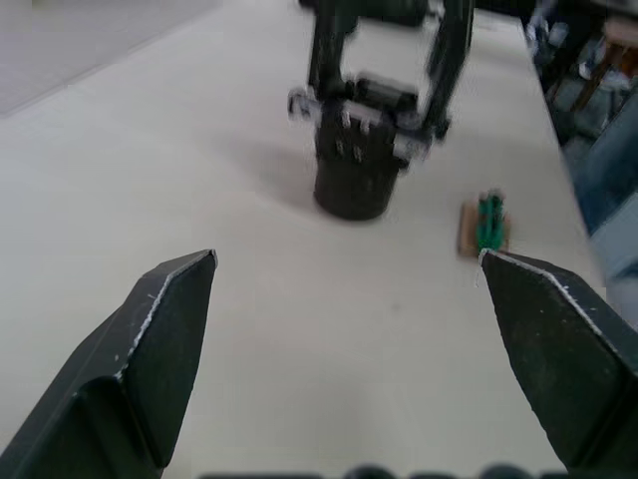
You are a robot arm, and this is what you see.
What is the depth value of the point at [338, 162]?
Close to 20.5 cm.

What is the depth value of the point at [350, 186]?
Close to 21.4 cm.

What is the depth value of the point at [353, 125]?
Close to 19.1 cm.

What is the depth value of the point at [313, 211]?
Close to 23.3 cm.

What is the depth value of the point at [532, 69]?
Close to 48.6 cm.

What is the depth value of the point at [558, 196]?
Close to 28.2 cm.

